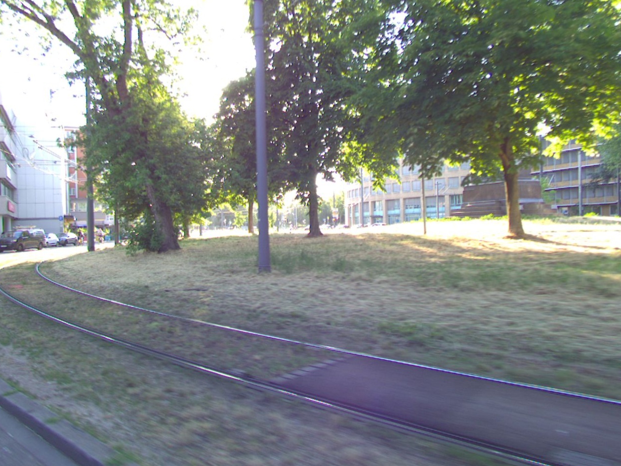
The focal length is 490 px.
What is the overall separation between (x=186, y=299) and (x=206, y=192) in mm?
12878

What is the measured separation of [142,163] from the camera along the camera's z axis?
19.2 m

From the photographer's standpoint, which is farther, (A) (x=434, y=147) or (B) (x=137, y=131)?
(B) (x=137, y=131)

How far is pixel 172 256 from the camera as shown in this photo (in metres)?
19.1

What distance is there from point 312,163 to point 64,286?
11348mm

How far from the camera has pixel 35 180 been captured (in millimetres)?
66627

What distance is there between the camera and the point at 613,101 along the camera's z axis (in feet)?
48.2

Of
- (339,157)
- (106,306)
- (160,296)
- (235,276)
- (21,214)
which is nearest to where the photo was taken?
(106,306)

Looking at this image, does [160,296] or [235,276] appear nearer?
[160,296]

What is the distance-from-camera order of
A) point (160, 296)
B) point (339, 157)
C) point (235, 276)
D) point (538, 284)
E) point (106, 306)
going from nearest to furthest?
point (538, 284) < point (106, 306) < point (160, 296) < point (235, 276) < point (339, 157)

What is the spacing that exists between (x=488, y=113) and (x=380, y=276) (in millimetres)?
6432

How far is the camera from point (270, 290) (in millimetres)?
9481

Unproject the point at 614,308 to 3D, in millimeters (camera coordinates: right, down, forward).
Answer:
(3918, 939, 6628)

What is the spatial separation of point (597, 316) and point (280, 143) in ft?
60.4

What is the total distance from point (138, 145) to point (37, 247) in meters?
31.8

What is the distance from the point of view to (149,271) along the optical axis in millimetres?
14791

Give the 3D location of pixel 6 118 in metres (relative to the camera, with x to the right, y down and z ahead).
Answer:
(-36.32, -13.28, 56.71)

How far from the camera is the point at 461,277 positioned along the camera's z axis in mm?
9298

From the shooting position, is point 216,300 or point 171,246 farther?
point 171,246

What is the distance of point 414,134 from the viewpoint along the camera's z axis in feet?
51.6

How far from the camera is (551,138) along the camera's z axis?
650 inches

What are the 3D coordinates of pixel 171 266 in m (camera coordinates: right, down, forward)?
(-4.41, 1.01, 15.40)

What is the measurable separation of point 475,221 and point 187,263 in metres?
22.9
